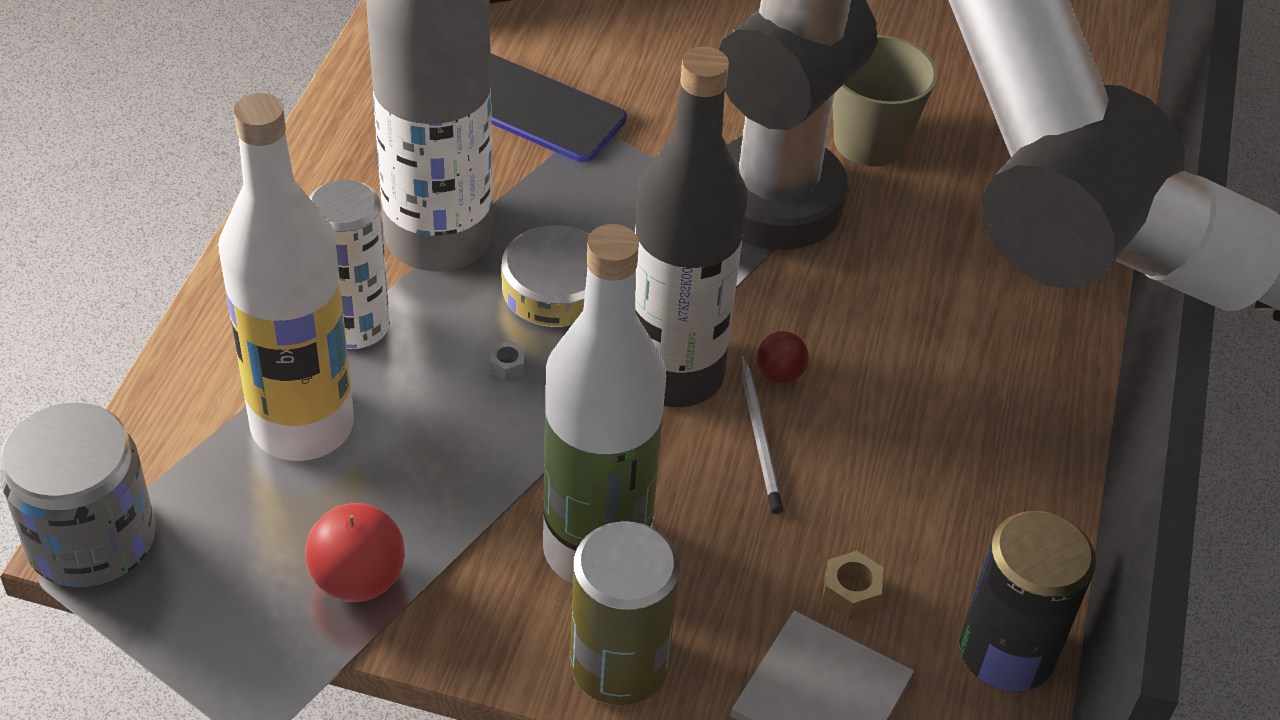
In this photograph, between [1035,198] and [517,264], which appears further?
[517,264]

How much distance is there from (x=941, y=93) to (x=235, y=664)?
816mm

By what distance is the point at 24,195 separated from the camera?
7.798 ft

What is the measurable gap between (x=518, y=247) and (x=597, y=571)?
0.378 metres

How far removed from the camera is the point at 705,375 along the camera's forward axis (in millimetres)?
1352

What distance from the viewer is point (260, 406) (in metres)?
1.282

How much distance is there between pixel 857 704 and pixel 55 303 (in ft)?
4.582

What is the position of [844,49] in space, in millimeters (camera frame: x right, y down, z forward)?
(154, -234, 1372)

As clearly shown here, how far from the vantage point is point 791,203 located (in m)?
1.473

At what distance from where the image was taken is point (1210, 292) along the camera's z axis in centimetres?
112.1

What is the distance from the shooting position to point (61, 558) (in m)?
1.207

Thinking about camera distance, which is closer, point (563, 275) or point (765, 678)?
point (765, 678)

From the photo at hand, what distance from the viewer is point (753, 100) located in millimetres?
1393

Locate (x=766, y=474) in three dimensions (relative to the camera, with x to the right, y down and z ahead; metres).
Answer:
(0.092, 0.083, 1.327)

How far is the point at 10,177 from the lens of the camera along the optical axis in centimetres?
239.8

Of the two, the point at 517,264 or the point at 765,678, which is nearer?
the point at 765,678

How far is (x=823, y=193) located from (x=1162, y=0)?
48.1 centimetres
